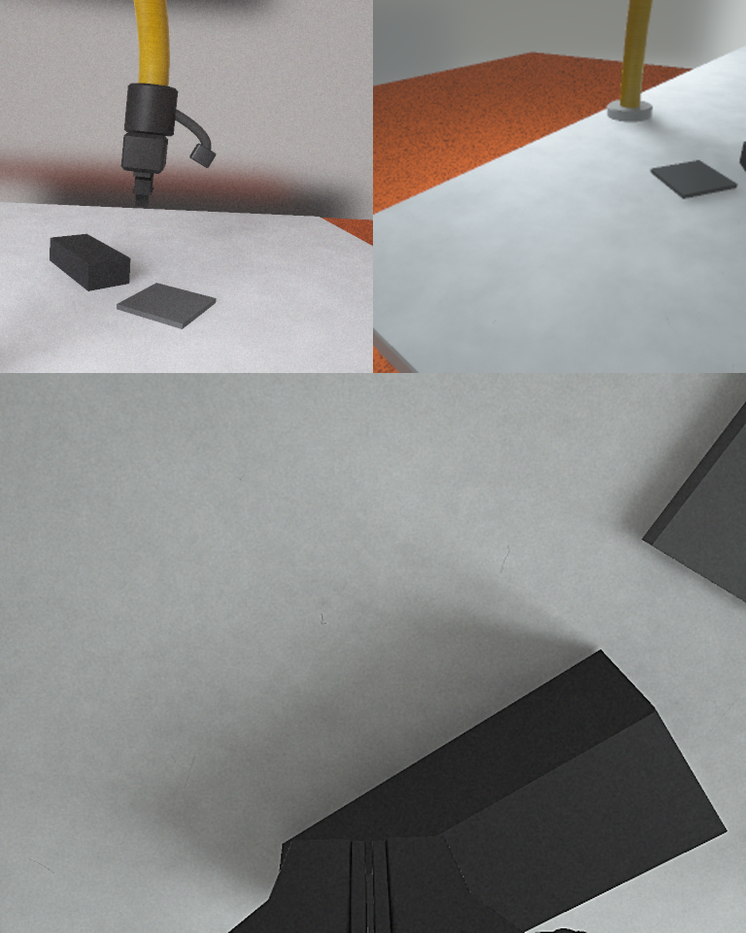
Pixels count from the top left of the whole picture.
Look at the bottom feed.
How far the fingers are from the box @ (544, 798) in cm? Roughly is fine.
8
